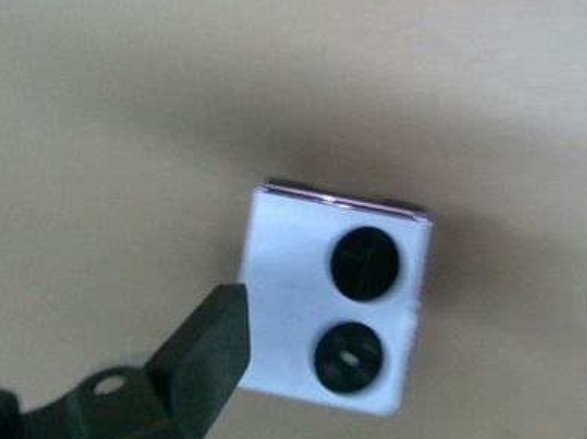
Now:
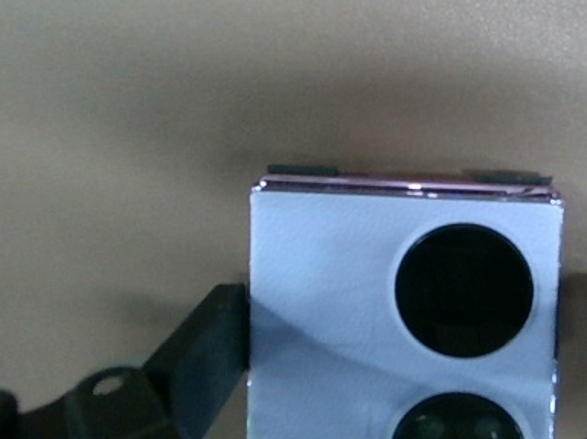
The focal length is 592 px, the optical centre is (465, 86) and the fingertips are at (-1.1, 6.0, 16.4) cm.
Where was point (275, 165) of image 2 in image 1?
[273, 177]
